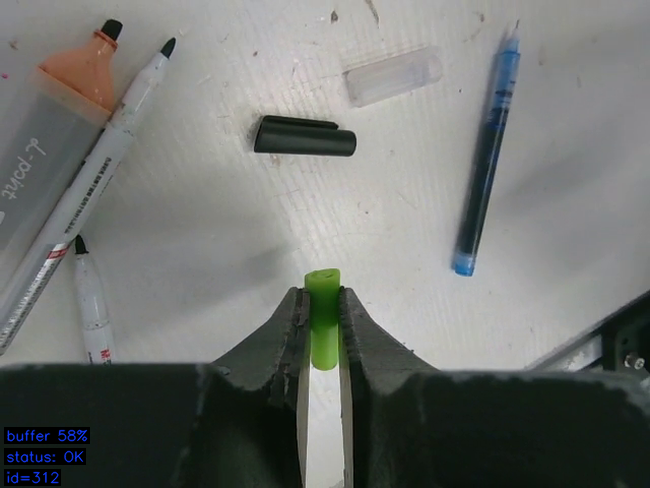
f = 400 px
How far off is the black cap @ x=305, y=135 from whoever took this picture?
In camera coordinates, the black cap @ x=305, y=135 has a depth of 6.2 inches.

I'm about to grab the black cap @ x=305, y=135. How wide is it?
To grasp the black cap @ x=305, y=135, the gripper must open about 0.6 inches.

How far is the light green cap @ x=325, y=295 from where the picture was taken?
The light green cap @ x=325, y=295 is at a depth of 5.4 inches.

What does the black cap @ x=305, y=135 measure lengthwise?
The overall length of the black cap @ x=305, y=135 works out to 1.6 inches.

